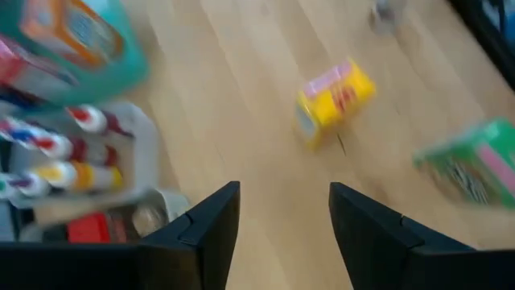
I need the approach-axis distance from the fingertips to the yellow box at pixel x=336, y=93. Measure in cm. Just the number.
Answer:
15.3
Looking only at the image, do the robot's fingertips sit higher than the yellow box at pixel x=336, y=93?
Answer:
no
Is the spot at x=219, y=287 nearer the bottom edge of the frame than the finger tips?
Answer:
yes
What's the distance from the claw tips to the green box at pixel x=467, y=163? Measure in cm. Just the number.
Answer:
23.1
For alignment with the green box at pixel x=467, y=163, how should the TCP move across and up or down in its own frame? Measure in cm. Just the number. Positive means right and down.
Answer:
+18.7, +4.2
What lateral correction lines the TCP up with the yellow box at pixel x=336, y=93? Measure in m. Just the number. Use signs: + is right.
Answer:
+0.062
